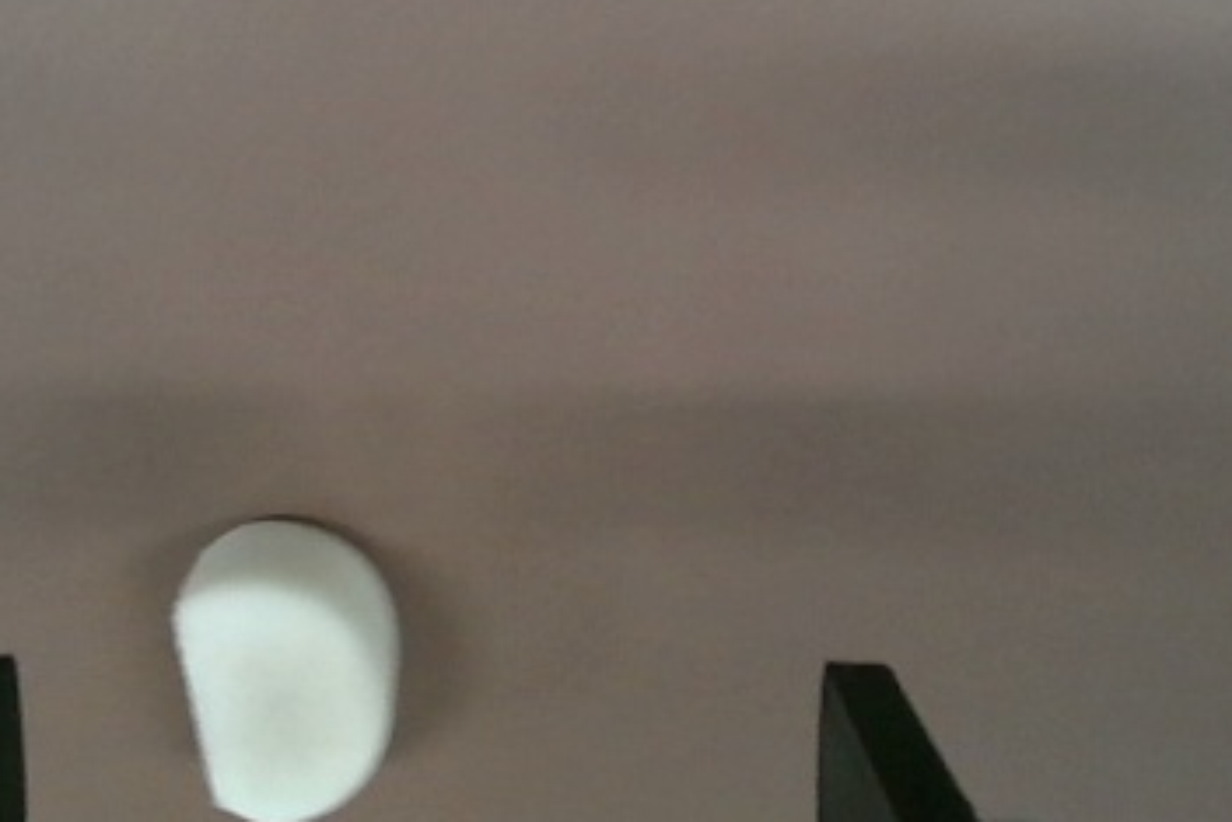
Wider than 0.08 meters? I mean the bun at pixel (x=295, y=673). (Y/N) N
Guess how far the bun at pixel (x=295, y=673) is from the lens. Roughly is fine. 12 inches
